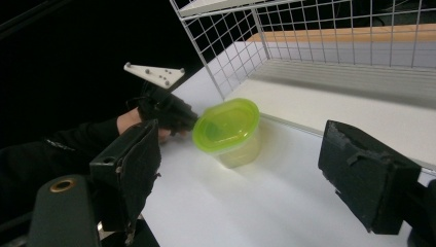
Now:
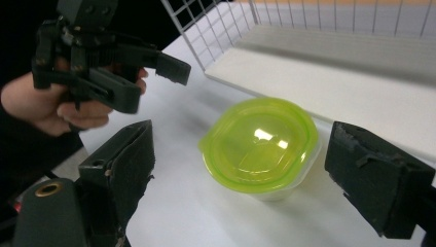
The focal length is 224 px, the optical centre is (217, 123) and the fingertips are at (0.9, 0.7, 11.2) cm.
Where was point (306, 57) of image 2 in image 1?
[315, 86]
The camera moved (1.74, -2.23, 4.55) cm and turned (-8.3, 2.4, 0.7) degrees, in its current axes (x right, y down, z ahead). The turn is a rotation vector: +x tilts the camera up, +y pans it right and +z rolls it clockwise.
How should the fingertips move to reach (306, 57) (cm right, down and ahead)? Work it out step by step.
In image 1: (315, 86)
Lens distortion: small
With the camera's turn undone = (315, 86) rotated by (8.3, -2.4, -0.7) degrees = (307, 51)
Disparity in y = 51 - 57 = -6 px, too small to triangulate
Depth by eye ≈ 32.5 cm
Right of the camera = (x - centre x) × depth / focal length = (306 - 217) × 32.5 / 224 = 12.9 cm
Down from the camera = (y - centre y) × depth / focal length = (57 - 123) × 32.5 / 224 = -9.6 cm
Offset = (right, down, depth) - fingertips = (12.9, -9.6, 32.5) - (0.9, 0.7, 11.2) = (12.0, -10.3, 21.3) cm
Between the fingers? no
